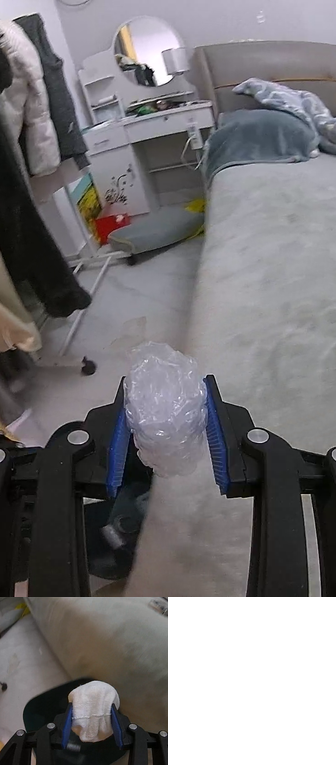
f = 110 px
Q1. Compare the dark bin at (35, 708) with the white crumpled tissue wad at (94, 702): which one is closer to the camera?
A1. Pretty sure it's the white crumpled tissue wad.

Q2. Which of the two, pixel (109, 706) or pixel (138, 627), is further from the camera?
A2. That's pixel (138, 627).

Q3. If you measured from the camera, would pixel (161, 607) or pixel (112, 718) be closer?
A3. Pixel (112, 718) is the nearer one.

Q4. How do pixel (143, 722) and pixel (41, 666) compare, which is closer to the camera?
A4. I'd say pixel (143, 722).

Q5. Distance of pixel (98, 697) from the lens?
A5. Looks like 4.6 inches.

